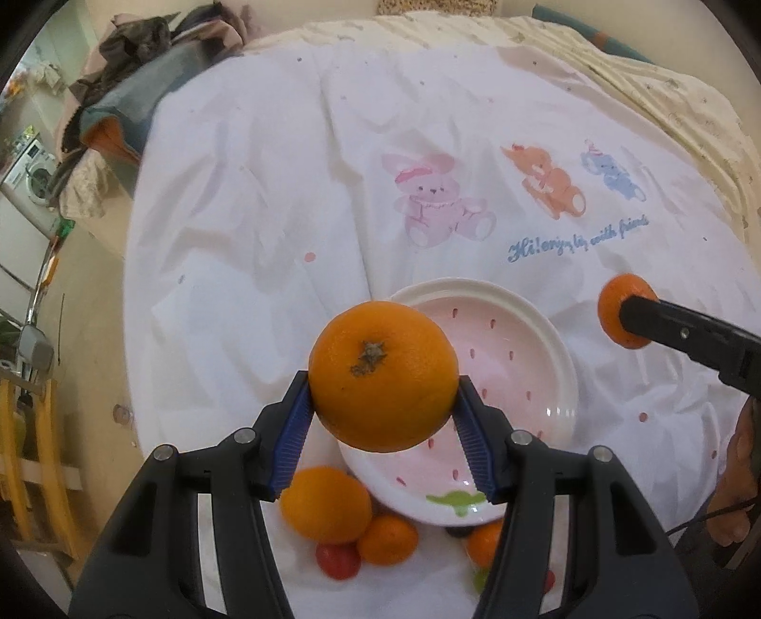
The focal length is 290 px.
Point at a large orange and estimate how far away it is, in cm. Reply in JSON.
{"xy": [384, 377], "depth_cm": 9.4}
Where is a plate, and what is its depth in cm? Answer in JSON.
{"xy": [513, 355], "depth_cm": 23.8}
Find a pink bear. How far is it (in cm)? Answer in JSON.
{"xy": [434, 211], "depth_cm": 30.2}
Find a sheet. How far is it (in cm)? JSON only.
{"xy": [307, 181], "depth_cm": 30.9}
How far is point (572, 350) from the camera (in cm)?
22.8
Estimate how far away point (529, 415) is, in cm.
21.4
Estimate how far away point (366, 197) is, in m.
0.30
